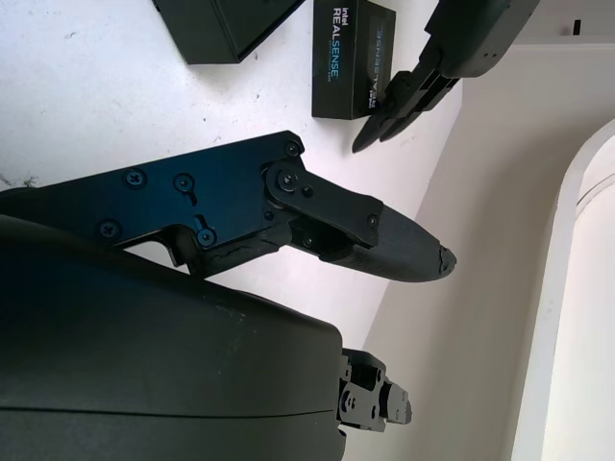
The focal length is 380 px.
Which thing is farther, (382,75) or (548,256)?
(548,256)

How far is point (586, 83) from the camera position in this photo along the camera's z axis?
1.12m

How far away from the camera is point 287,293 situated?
1.255ft

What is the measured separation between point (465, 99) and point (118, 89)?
4.080ft

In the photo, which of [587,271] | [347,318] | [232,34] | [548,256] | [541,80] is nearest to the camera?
[232,34]

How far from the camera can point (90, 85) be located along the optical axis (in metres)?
0.17

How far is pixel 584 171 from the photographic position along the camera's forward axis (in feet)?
2.57

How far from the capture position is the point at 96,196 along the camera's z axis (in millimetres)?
69

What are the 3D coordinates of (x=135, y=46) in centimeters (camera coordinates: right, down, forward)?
(-8.8, -9.1, 18.3)

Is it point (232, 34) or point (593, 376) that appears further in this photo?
point (593, 376)

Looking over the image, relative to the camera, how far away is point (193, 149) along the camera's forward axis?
230 millimetres

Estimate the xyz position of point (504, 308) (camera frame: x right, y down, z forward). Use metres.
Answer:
(0.442, 0.182, 0.883)

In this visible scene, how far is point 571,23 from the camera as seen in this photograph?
139.9 centimetres

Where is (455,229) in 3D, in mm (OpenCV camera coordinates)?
(377, -6, 1024)

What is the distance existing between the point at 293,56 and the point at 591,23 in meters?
1.61

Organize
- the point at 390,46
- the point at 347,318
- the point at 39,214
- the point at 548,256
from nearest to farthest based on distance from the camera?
the point at 39,214 → the point at 390,46 → the point at 347,318 → the point at 548,256

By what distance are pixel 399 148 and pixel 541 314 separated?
39.5cm

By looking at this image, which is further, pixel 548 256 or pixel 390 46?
pixel 548 256

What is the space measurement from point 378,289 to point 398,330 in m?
0.28

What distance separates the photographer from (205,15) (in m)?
0.18

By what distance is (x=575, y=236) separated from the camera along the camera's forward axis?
2.968 ft

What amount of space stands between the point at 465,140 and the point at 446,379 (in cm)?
70.5

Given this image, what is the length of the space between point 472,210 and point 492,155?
7.81 inches
